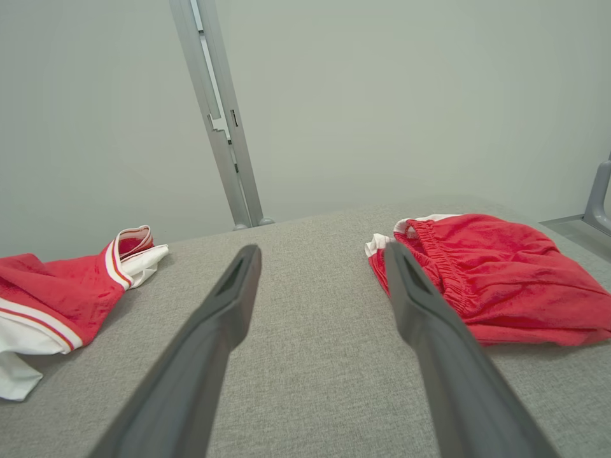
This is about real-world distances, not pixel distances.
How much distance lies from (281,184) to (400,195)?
308mm

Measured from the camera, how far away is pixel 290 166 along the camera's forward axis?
743 millimetres

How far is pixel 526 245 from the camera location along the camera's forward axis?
28.8 cm

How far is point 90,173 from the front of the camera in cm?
68.0

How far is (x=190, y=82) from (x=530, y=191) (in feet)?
2.975

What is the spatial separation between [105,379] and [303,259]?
213 mm

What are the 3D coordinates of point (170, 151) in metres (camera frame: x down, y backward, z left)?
(-0.169, -0.685, 0.297)

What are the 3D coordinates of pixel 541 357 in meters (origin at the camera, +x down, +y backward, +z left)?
(0.093, -0.216, -0.170)

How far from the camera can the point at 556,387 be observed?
19.8 centimetres

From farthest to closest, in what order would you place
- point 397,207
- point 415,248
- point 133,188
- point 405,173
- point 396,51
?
point 405,173 > point 133,188 > point 396,51 > point 397,207 > point 415,248

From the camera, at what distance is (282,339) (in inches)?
10.26

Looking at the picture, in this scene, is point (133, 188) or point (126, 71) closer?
point (126, 71)

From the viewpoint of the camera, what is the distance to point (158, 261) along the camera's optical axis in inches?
15.83

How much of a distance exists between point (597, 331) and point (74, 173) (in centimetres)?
87.4

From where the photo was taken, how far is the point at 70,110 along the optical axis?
62.2 cm

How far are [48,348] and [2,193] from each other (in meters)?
0.643

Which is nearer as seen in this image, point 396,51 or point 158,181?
point 396,51

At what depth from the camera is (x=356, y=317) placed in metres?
0.271

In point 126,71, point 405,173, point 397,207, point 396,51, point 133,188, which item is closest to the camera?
point 397,207

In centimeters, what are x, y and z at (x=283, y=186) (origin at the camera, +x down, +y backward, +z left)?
(-10.4, -76.2, 5.4)

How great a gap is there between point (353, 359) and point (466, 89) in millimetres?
715

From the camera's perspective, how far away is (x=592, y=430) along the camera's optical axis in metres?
0.173

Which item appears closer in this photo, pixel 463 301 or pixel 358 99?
pixel 463 301
